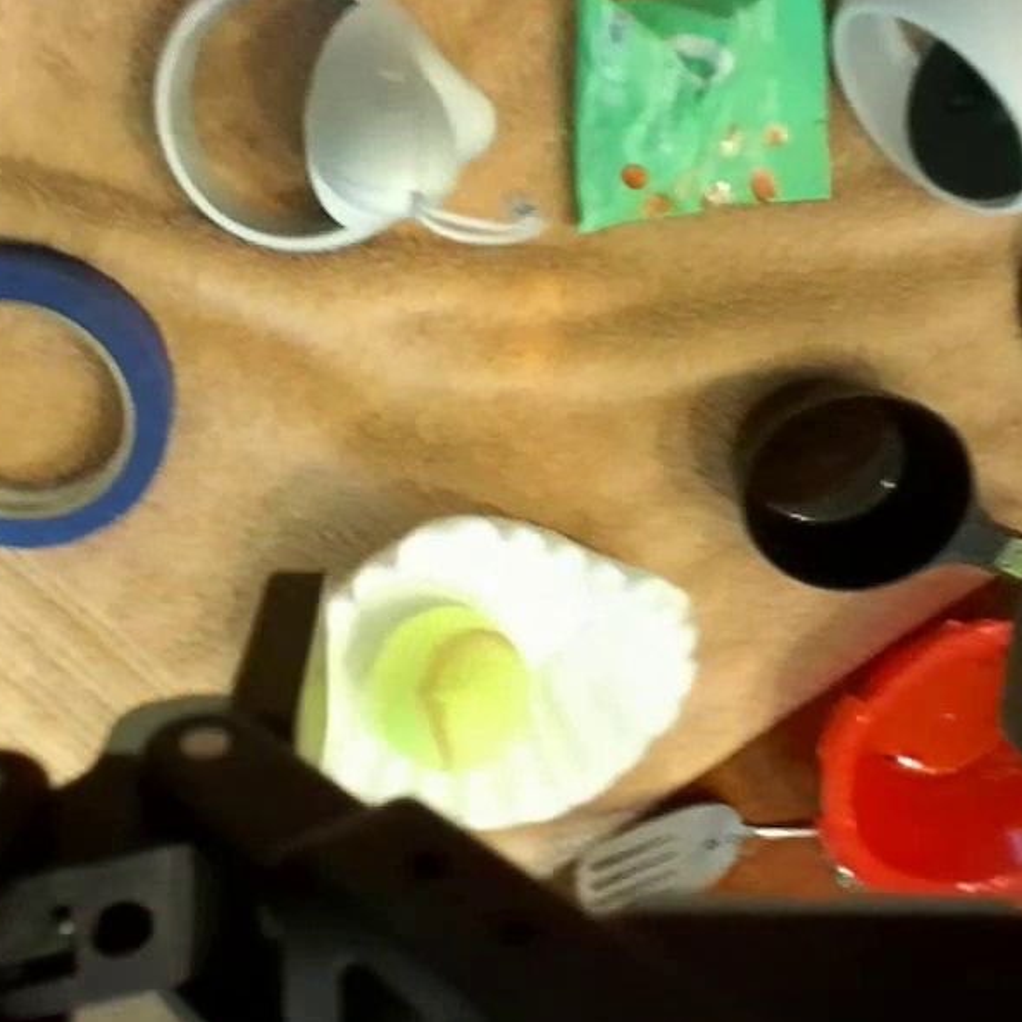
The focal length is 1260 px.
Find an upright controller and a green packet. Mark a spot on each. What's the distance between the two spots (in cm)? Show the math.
Upright controller: at (381, 116), depth ≈ 33.1 cm
Green packet: at (704, 92), depth ≈ 41.6 cm
Gap in the image plane ≈ 10.8 cm
Depth gap = 41.6 - 33.1 = 8.5 cm
Straight-line distance = sqrt(gap in the image plane^2 + depth gap^2) = sqrt(10.8^2 + 8.5^2) = 13.7 cm
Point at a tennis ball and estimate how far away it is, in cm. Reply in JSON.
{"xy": [452, 688], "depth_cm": 47.7}
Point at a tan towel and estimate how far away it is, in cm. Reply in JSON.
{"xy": [417, 374], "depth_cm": 47.0}
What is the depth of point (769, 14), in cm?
41.5
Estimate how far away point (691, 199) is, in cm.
44.7
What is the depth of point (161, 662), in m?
0.52
